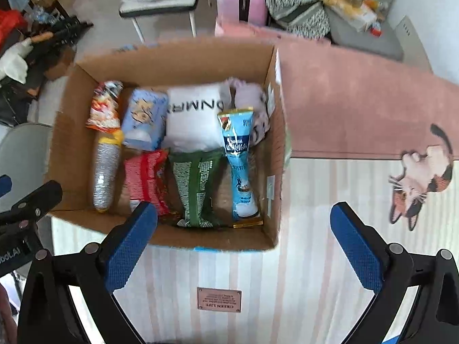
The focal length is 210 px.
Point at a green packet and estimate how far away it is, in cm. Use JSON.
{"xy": [195, 184], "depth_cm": 25.0}
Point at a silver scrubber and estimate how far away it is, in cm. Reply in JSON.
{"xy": [105, 174], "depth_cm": 26.4}
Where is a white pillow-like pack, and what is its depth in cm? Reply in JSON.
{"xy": [193, 116], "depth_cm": 27.0}
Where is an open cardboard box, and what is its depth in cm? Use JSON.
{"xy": [278, 130], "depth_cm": 23.7}
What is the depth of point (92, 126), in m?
0.29
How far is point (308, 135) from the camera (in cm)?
33.1
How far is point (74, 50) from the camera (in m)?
1.16
